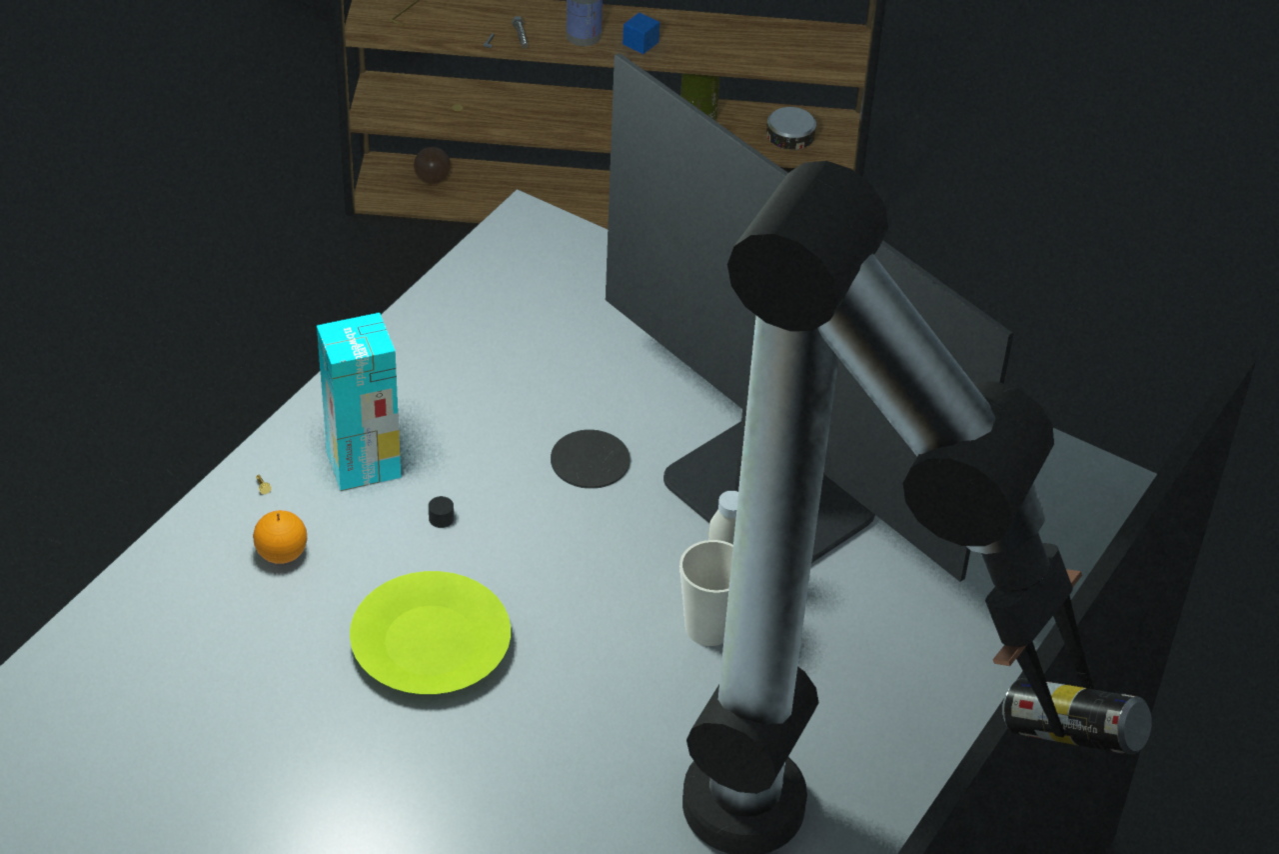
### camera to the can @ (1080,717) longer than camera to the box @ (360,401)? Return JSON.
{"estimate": false}

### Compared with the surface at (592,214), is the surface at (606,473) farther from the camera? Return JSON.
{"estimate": false}

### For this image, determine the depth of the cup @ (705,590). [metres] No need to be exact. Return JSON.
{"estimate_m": 2.7}

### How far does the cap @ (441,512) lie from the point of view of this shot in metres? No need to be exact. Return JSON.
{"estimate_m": 2.9}

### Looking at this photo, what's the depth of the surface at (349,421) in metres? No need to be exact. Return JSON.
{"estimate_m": 2.8}

